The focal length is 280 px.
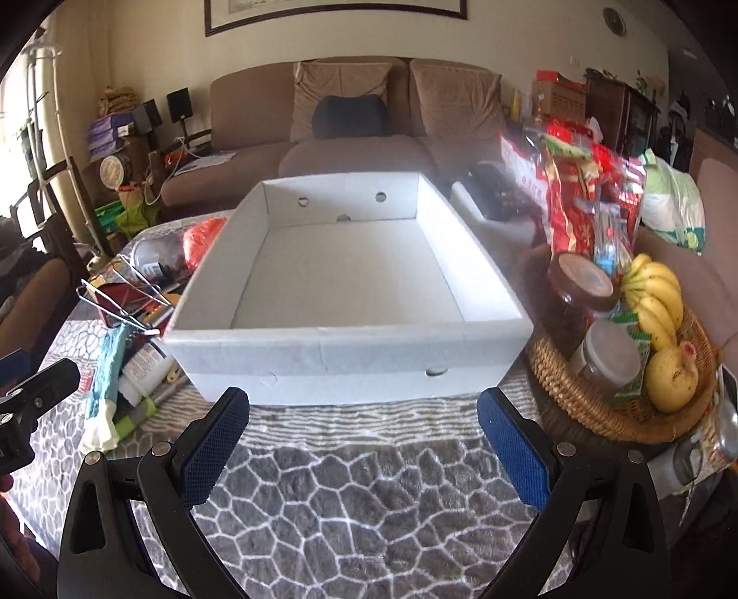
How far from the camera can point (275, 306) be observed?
368 millimetres

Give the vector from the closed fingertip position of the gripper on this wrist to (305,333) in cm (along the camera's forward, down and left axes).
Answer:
(7.0, -1.7, 4.2)

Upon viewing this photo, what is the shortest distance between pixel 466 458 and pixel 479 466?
0.053 feet

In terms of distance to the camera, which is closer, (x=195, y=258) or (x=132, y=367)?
(x=132, y=367)

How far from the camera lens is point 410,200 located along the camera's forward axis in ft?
1.691

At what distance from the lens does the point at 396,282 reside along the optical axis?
15.88 inches

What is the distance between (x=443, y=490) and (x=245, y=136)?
173.6cm

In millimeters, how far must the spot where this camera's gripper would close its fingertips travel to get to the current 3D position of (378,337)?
74

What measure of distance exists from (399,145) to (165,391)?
122.1 centimetres

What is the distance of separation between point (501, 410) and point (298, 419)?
0.218m

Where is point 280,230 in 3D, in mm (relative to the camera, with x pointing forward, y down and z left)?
(523, -147, 160)

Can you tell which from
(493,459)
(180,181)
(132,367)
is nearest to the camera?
(493,459)

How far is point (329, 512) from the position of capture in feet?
0.629

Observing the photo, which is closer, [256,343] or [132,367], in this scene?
[256,343]

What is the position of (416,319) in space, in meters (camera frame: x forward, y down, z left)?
(0.350, 0.016, -0.068)

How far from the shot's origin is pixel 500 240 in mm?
382

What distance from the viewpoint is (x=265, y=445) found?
9.37 inches

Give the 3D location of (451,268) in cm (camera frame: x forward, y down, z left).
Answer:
(37.8, -5.2, -12.4)

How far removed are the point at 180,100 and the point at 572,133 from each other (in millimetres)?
1970

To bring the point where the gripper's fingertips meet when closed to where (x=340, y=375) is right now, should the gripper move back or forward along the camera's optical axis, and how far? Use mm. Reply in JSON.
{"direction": "forward", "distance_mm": 99}

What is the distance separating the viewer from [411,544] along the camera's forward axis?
168mm

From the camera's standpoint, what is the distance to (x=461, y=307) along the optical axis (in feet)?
1.151

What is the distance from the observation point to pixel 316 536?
17.6 centimetres

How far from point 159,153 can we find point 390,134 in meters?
1.129

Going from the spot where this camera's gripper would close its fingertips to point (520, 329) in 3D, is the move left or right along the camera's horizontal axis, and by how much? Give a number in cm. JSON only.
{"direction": "right", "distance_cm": 12.8}

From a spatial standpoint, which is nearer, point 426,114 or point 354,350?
point 354,350

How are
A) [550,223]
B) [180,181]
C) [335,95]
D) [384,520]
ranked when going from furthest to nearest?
1. [335,95]
2. [180,181]
3. [550,223]
4. [384,520]
